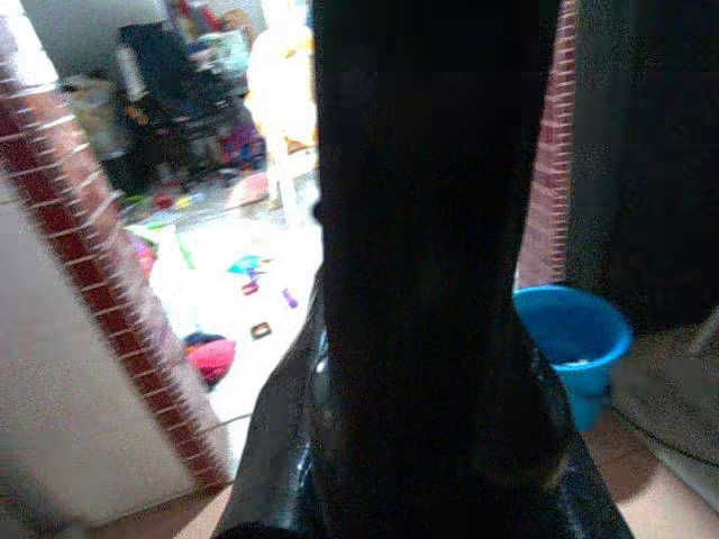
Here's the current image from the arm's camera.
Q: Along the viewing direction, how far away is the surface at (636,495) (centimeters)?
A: It's roughly 86.5 cm from the lens.
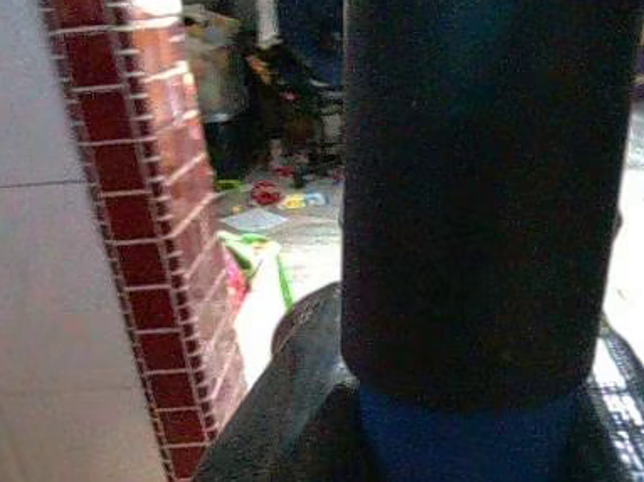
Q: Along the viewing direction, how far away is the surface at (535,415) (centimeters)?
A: It's roughly 5.8 cm from the lens.
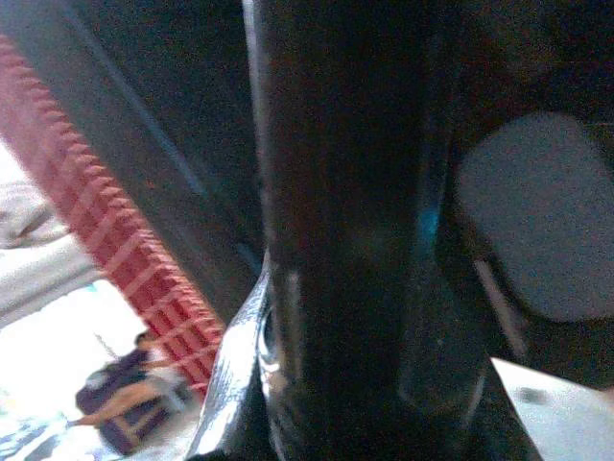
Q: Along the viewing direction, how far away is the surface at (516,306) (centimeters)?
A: It's roughly 90.4 cm from the lens.
